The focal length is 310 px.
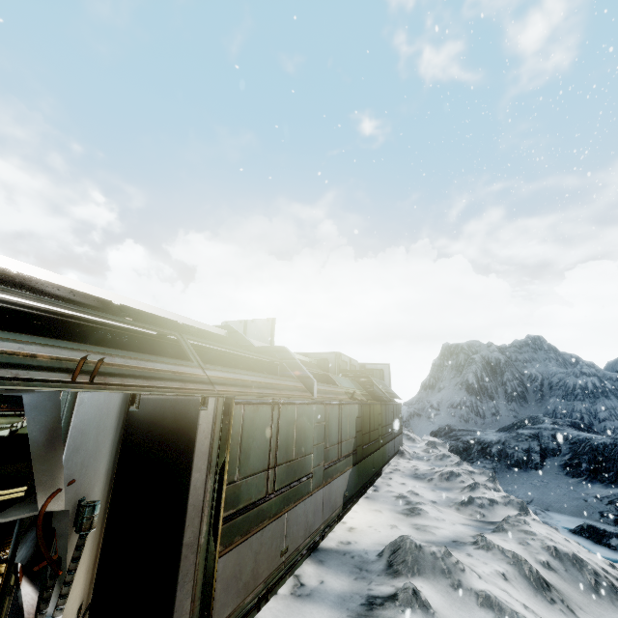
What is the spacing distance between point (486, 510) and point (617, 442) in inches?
403

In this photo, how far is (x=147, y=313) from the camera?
20.7 feet

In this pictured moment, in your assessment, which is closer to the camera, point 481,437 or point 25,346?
point 25,346

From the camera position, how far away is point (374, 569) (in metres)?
5.53

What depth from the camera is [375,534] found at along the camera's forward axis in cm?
712

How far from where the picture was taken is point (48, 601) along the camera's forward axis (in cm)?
176

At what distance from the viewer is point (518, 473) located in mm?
15445

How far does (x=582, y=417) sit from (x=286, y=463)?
3196 centimetres

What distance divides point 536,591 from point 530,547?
1.83 meters

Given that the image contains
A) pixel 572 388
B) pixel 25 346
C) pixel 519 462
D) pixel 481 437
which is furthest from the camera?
pixel 572 388

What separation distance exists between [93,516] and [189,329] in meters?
5.62

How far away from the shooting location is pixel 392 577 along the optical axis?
5.16 meters

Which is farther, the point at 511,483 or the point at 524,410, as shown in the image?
the point at 524,410

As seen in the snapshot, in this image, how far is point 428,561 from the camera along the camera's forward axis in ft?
17.5

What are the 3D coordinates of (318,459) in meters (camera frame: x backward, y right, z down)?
(-6.70, 0.20, 3.25)

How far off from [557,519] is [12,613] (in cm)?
1556

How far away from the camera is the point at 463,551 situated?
20.8 feet

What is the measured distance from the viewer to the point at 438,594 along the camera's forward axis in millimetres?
4766

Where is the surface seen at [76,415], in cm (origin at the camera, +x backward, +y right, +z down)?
(-173, -130, 60)

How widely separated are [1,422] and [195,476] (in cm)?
843

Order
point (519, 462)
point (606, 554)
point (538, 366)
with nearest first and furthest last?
1. point (606, 554)
2. point (519, 462)
3. point (538, 366)

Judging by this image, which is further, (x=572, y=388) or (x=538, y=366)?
(x=538, y=366)

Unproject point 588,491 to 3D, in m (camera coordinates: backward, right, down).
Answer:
(-12.87, 11.64, 7.58)
